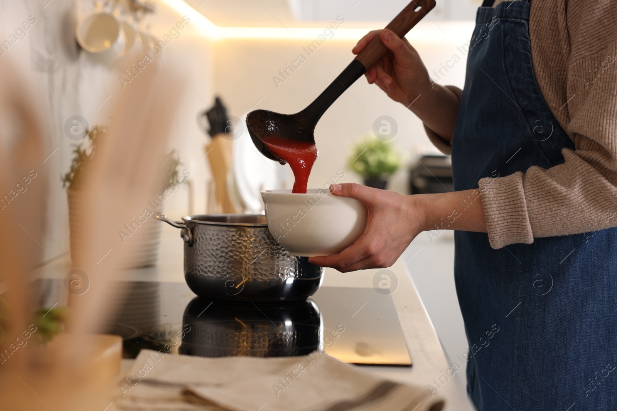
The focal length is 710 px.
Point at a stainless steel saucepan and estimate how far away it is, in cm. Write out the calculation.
Pixel: (241, 260)
Endpoints: (155, 216), (317, 287)
Size in pixels = sqrt((317 - 155)**2 + (287 - 216)**2) = 177 px
True size ~ 26.1 cm
Depth = focal length * true size / size in pixels = 710 * 26.1 / 177 = 104.7 cm
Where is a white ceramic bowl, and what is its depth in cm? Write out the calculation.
Pixel: (313, 220)
Endpoints: (267, 214), (364, 228)
Size in pixels = sqrt((364 - 267)**2 + (228 - 214)**2) = 98 px
True size ~ 13.0 cm
Depth = focal length * true size / size in pixels = 710 * 13.0 / 98 = 94.2 cm
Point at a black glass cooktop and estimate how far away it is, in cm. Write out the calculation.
Pixel: (248, 322)
Endpoints: (39, 304), (403, 338)
Size in pixels = sqrt((403 - 39)**2 + (338 - 304)**2) = 366 px
True size ~ 49.7 cm
Depth = focal length * true size / size in pixels = 710 * 49.7 / 366 = 96.4 cm
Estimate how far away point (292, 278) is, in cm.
104.6
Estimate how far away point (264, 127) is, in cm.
104.7
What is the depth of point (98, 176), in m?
0.426
